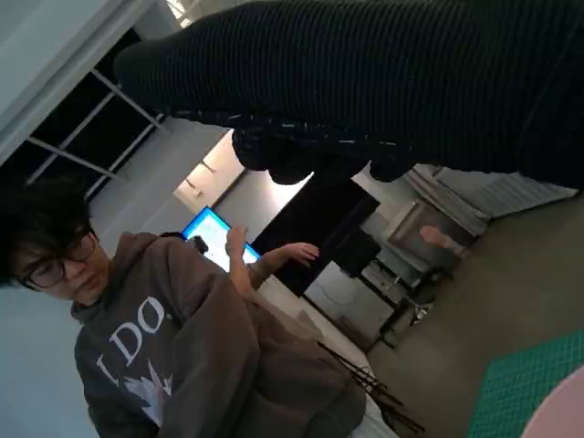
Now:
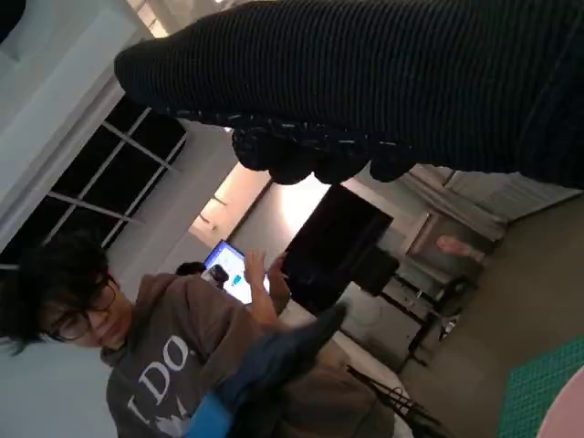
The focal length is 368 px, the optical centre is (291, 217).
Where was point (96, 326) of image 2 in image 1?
[71, 277]
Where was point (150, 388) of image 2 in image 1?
[120, 348]
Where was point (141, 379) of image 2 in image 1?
[112, 338]
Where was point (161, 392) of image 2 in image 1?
[132, 353]
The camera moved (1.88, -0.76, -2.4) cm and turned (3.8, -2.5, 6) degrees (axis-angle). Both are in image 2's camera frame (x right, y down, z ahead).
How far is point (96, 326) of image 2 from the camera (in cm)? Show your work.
Match in image 1: (71, 277)
Lens distortion: small
Without the rotation = (71, 277) rotated by (-3.8, 2.5, -6) degrees = (98, 322)
Shift in y = 322 - 326 = -4 px, too small to triangulate
Estimated depth ≈ 64.2 cm
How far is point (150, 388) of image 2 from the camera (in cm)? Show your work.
Match in image 1: (120, 348)
Lens distortion: small
Without the rotation = (120, 348) rotated by (-3.8, 2.5, -6) degrees = (151, 390)
Shift in y = 390 - 388 = 2 px, too small to triangulate
Estimated depth ≈ 68.9 cm
